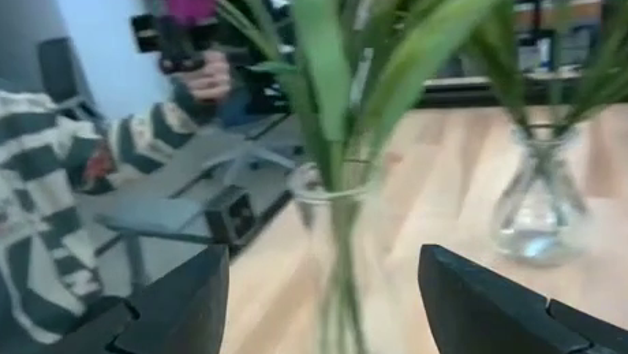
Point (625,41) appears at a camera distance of 25.2 centimetres.
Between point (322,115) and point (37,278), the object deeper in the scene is point (37,278).
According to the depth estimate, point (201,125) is 85.9 centimetres from the camera.
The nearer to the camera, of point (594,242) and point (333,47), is point (333,47).
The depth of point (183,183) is 279.4 centimetres.
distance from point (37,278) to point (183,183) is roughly 208.1 centimetres
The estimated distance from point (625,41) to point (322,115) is 18.0 centimetres.
